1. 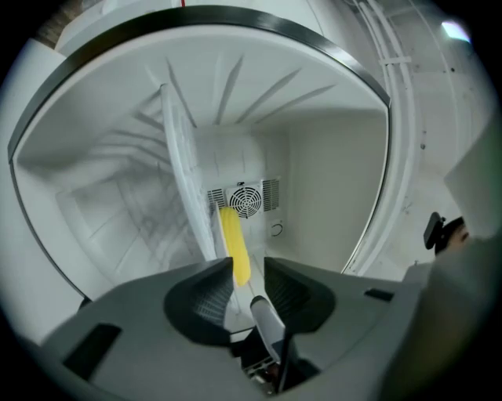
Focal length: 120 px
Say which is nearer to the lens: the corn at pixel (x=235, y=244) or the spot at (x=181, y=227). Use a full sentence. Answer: Between the corn at pixel (x=235, y=244) and the spot at (x=181, y=227), the one more in the foreground is the corn at pixel (x=235, y=244).
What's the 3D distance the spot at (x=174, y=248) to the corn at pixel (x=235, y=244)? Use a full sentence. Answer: Measured in 3D, the distance from the spot at (x=174, y=248) to the corn at pixel (x=235, y=244) is 0.22 m.
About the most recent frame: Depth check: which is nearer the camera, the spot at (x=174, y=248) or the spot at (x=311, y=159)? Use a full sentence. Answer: Of the two, the spot at (x=174, y=248) and the spot at (x=311, y=159), the one nearest the camera is the spot at (x=311, y=159).
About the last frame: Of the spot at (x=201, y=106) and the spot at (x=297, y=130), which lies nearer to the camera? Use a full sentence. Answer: Of the spot at (x=201, y=106) and the spot at (x=297, y=130), the lower depth value goes to the spot at (x=201, y=106).
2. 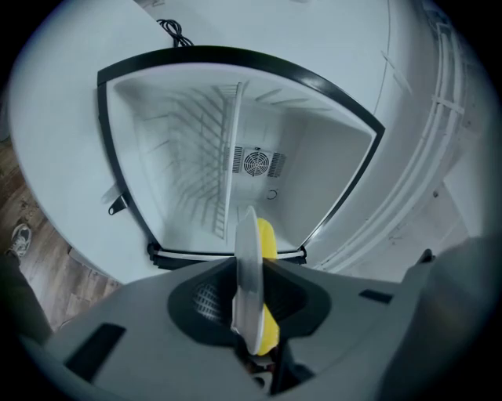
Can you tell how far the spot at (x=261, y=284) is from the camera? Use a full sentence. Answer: The range from the camera to the spot at (x=261, y=284) is 0.08 m.
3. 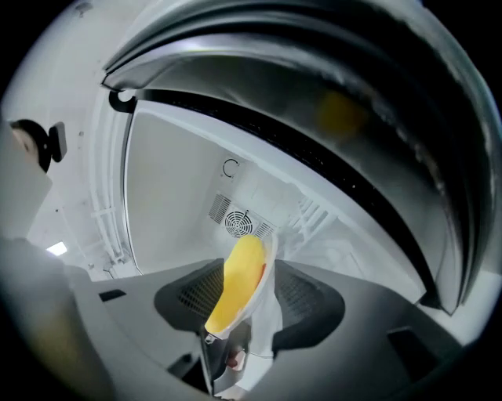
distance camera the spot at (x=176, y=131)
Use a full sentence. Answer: The range from the camera to the spot at (x=176, y=131) is 0.15 m.
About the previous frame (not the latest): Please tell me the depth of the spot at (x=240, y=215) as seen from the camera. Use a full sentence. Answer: Along the camera's viewing axis, the spot at (x=240, y=215) is 0.43 m out.
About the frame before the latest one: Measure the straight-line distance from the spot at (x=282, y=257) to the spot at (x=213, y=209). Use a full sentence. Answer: The vector from the spot at (x=282, y=257) to the spot at (x=213, y=209) has a length of 0.29 m.
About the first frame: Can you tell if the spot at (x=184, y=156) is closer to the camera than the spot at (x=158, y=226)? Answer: yes
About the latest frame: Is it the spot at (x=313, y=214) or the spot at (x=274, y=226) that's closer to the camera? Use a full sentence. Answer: In the depth comparison of the spot at (x=313, y=214) and the spot at (x=274, y=226), the closer one is the spot at (x=313, y=214).
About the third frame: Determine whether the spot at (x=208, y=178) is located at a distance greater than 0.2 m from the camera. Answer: yes
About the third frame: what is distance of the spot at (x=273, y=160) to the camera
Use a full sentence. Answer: The z-distance from the camera to the spot at (x=273, y=160) is 0.06 m.
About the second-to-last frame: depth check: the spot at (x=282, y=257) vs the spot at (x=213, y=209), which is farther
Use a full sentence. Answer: Of the spot at (x=282, y=257) and the spot at (x=213, y=209), the more remote from the camera is the spot at (x=213, y=209).
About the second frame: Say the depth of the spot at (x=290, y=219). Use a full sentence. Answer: As far as I can tell, the spot at (x=290, y=219) is 0.40 m from the camera.
